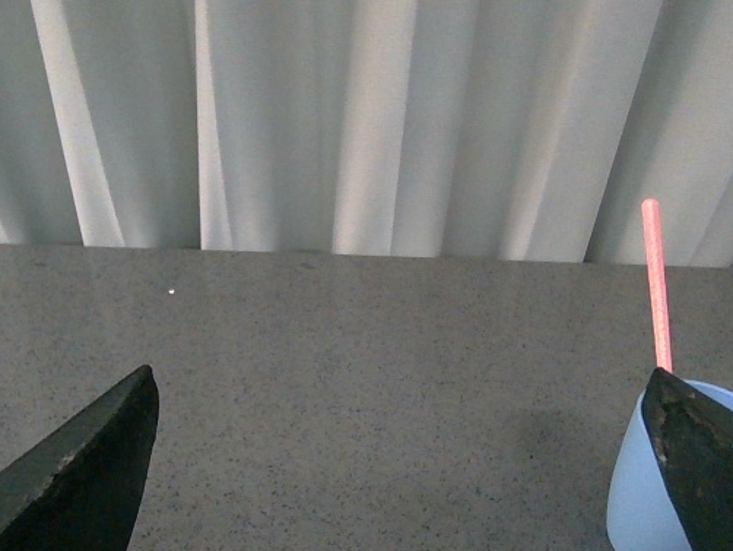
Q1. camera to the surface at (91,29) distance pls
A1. 496 mm

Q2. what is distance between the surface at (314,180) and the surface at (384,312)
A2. 173 mm

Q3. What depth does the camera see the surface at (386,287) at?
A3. 607 mm

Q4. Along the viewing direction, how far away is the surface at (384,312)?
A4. 568 mm

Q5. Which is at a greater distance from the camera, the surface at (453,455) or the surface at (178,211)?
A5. the surface at (178,211)

